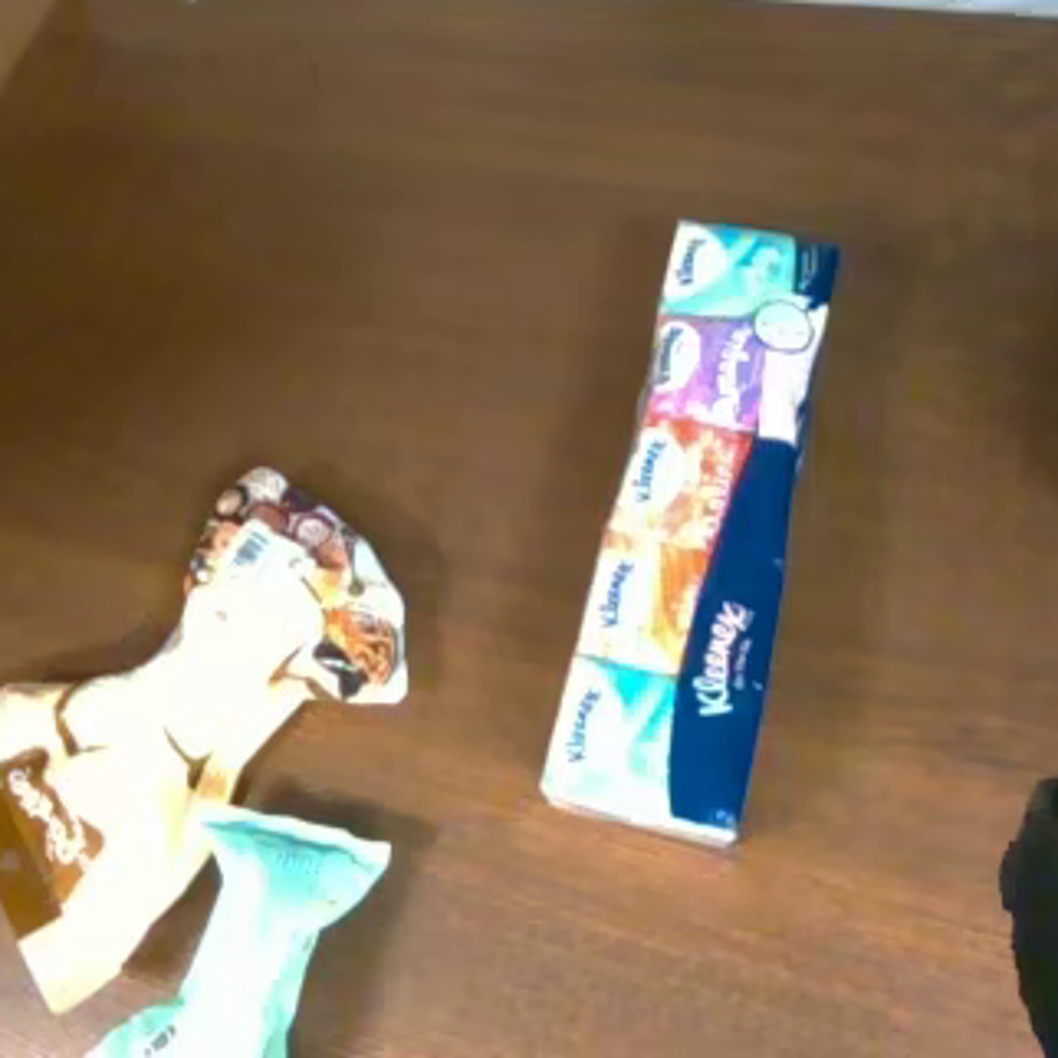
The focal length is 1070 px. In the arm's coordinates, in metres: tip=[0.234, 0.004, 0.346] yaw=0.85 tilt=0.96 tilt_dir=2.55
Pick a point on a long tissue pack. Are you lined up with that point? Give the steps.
Long tissue pack: pixel (655, 744)
Where the gripper would land, going straight down: (650, 995)
Offset right in the image ≈ 0.009 m
Offset up in the image ≈ 0.082 m
Image right, in the arm's axes = (cos(yaw), sin(yaw)) = (cos(0.85), sin(0.85)) = (0.660, 0.751)
Image up, in the arm's axes = (-sin(yaw), cos(yaw)) = (-0.751, 0.660)
Move = offset right × image right + offset up × image up = 0.009 × (0.660, 0.751) + 0.082 × (-0.751, 0.660) = (-0.056, 0.061) m
Goal = tip + move = (0.234, 0.004) + (-0.056, 0.061) = (0.178, 0.065) m
Distance to move = √((-0.056)² + 0.061²) = 0.083 m
Lined up (within 0.02 m)? 0.083 ≥ 0.02, so no
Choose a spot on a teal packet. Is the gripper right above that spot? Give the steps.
Teal packet: pixel (303, 872)
Where the gripper would land, going straight down: (650, 995)
Offset right in the image ≈ -0.134 m
Offset up in the image ≈ 0.043 m
Image right, in the arm's axes = (cos(yaw), sin(yaw)) = (cos(0.85), sin(0.85)) = (0.660, 0.751)
Image up, in the arm's axes = (-sin(yaw), cos(yaw)) = (-0.751, 0.660)
Move = offset right × image right + offset up × image up = -0.134 × (0.660, 0.751) + 0.043 × (-0.751, 0.660) = (-0.121, -0.072) m
Goal = tip + move = (0.234, 0.004) + (-0.121, -0.072) = (0.113, -0.068) m
Distance to move = √((-0.121)² + (-0.072)²) = 0.141 m
Lined up (within 0.02 m)? 0.141 ≥ 0.02, so no
